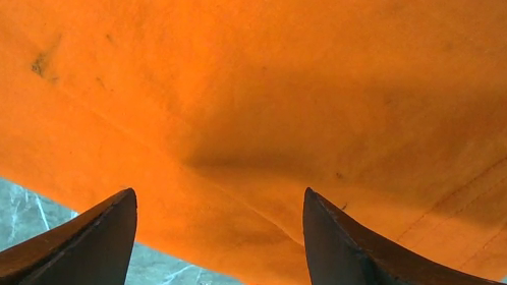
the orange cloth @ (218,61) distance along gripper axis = 1.7 inches
